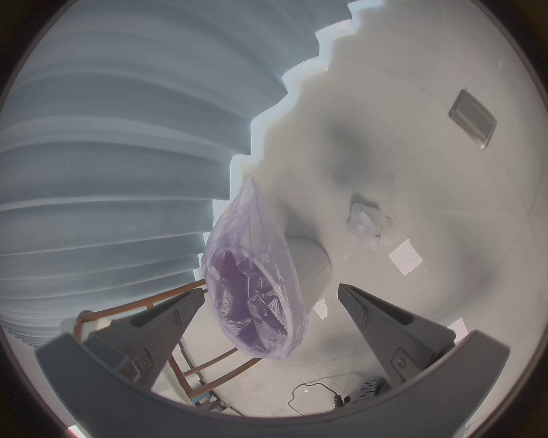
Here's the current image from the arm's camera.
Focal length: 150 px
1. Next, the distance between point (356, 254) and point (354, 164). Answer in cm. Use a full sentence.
distance from point (356, 254) to point (354, 164) is roughly 21.8 cm
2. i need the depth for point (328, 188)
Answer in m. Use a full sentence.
In camera coordinates, point (328, 188) has a depth of 0.363 m.
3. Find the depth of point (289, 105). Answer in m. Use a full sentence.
Measured from the camera, point (289, 105) is 0.402 m away.
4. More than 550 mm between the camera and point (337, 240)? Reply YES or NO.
NO
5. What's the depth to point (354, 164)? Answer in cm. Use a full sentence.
From the viewpoint of this photo, point (354, 164) is 31.6 cm away.
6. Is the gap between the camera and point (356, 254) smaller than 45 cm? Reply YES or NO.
YES
